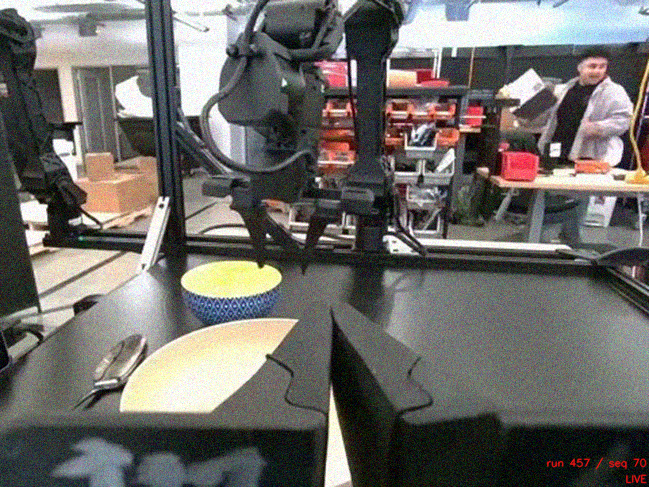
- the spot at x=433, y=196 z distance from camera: 7.1 feet.
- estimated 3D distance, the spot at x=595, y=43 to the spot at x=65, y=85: 16.3 feet.
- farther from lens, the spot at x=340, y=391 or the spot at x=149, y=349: The spot at x=149, y=349.
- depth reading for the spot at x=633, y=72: 12.1 feet.
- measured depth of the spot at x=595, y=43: 12.5 feet.
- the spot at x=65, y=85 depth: 14.2 feet.
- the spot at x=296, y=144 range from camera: 1.4 feet.
